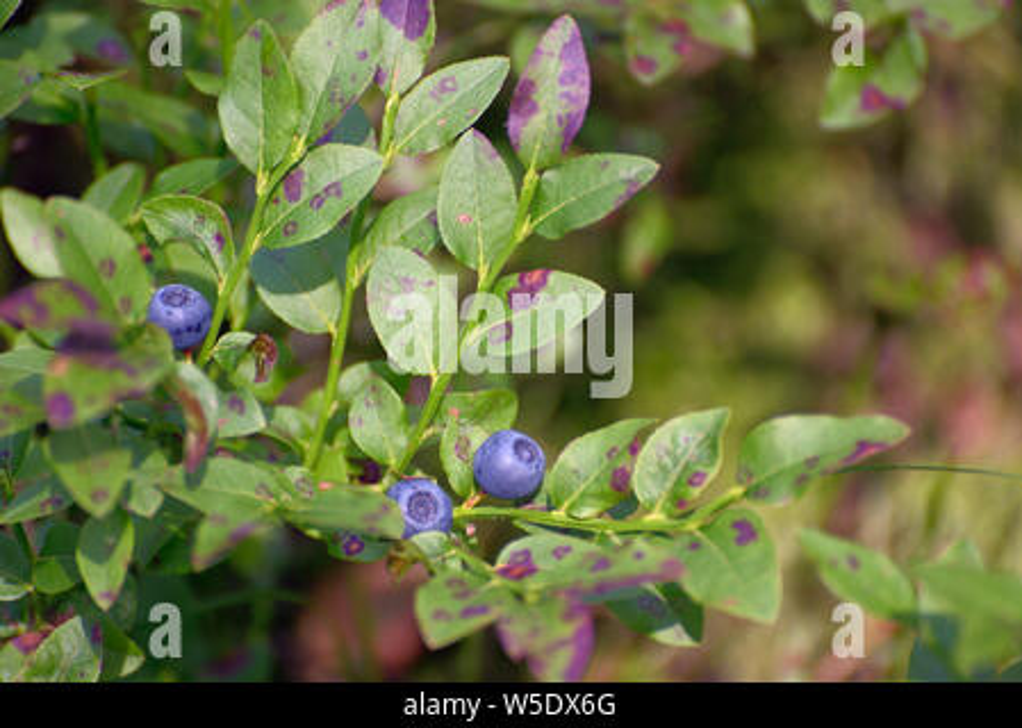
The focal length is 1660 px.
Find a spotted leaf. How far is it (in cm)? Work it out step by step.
Position in the image: (809, 451)
Edge pixels: (738, 472), (902, 424)
Span in the image = sqrt((902 - 738)^2 + (472 - 424)^2) = 171 px
Physical span: about 1.9 cm
Depth = focal length * physical span / span in the image = 1660 * 1.9 / 171 = 18.4 cm
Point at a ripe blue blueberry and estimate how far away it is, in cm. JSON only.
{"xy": [511, 465], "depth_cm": 19.0}
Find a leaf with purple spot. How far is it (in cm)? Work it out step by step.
Position in the image: (586, 565)
Edge pixels: (497, 563), (681, 569)
Span in the image = sqrt((681 - 497)^2 + (569 - 563)^2) = 184 px
Physical span: about 1.9 cm
Depth = focal length * physical span / span in the image = 1660 * 1.9 / 184 = 17.1 cm
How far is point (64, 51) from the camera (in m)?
0.240
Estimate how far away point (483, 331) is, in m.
0.193
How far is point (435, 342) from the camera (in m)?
0.192
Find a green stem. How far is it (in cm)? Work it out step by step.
Position in the image: (351, 290)
Edge pixels: (310, 467), (392, 94)
Span in the image = sqrt((392 - 310)^2 + (467 - 94)^2) = 382 px
Physical span: about 4.5 cm
Depth = focal length * physical span / span in the image = 1660 * 4.5 / 382 = 19.6 cm
